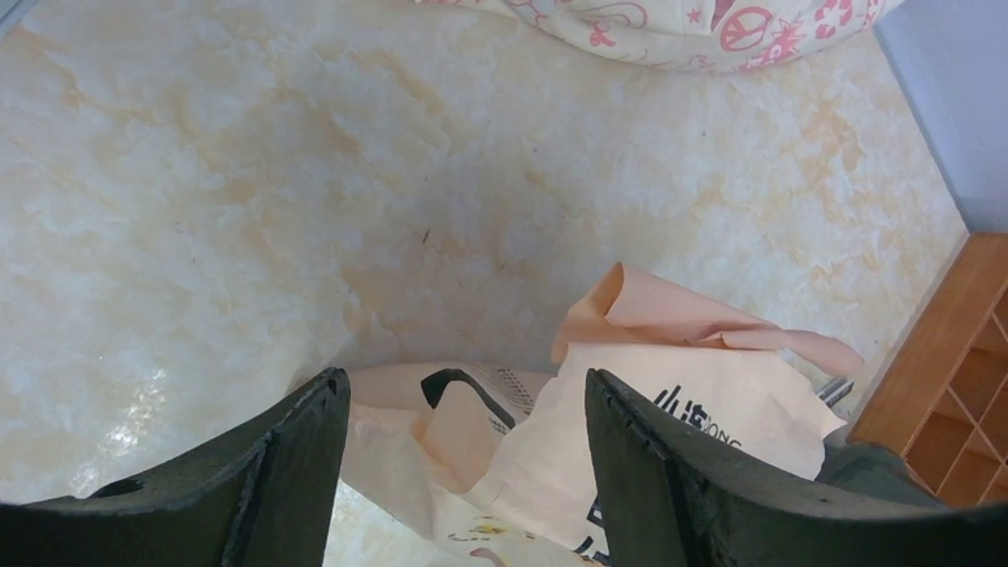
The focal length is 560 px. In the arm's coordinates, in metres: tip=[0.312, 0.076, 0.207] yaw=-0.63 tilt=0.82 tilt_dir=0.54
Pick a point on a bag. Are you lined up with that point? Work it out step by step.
Bag: at (699, 345)
Spot straight below the gripper: (335, 305)
Gap right in the picture ≈ 0.095 m
Gap up in the picture ≈ 0.002 m
Picture right, in the arm's axes = (cos(yaw), sin(yaw)) = (cos(-0.63), sin(-0.63)) = (0.808, -0.589)
Picture up, in the arm's axes = (-sin(yaw), cos(yaw)) = (0.589, 0.808)
Move = gap right × picture right + gap up × picture up = 0.095 × (0.808, -0.589) + 0.002 × (0.589, 0.808) = (0.078, -0.054) m
Goal = tip + move = (0.312, 0.076) + (0.078, -0.054) = (0.390, 0.022) m
Distance to move = √(0.078² + (-0.054)²) = 0.095 m
Lined up (within 0.02 m)? 0.095 ≥ 0.02, so no
